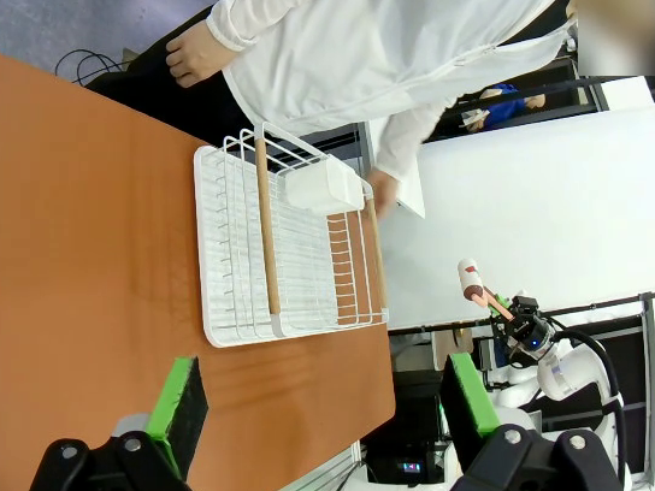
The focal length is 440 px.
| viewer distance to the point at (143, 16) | 161.1 cm |
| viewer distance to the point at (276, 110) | 76.8 cm |
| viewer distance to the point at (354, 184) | 84.8 cm |
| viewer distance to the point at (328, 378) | 90.4 cm |
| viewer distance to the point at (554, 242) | 191.0 cm |
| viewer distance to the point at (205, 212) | 64.6 cm |
